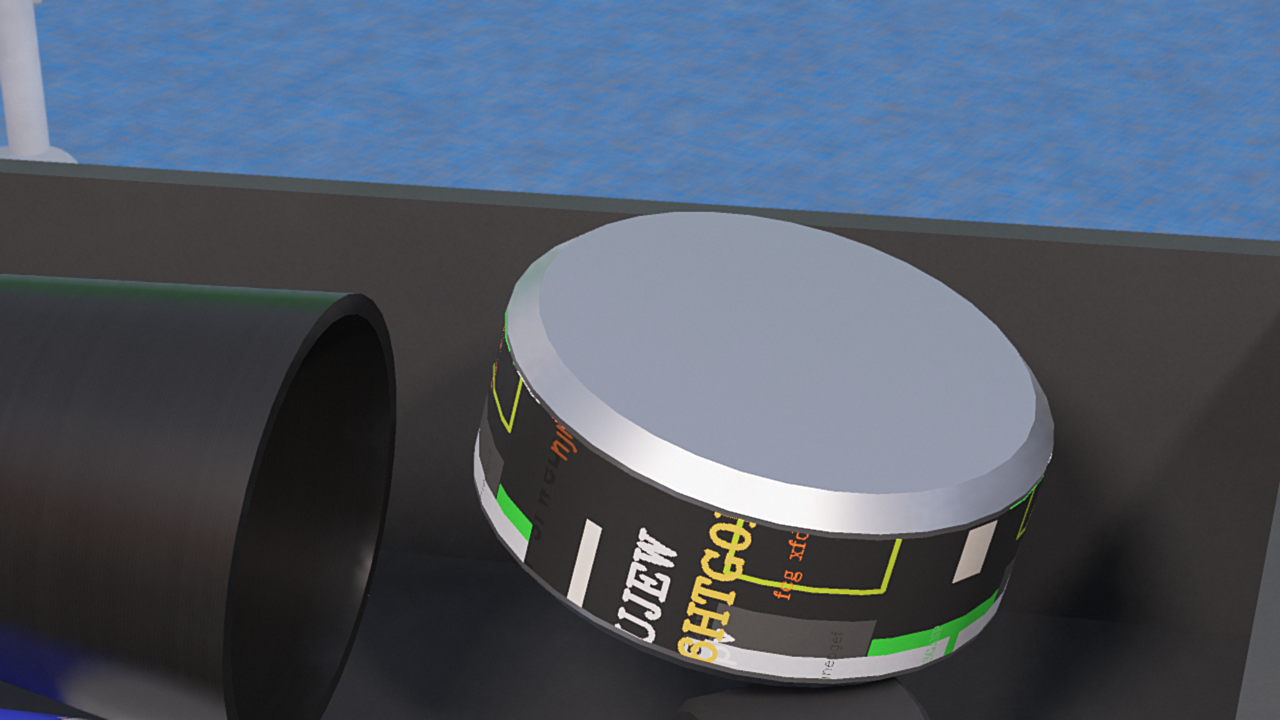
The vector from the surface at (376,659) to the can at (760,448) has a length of 13 centimetres.
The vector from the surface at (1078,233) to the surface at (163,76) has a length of 335 centimetres.
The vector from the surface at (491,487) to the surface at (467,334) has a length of 10 centimetres.
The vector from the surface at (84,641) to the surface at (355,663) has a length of 13 centimetres.
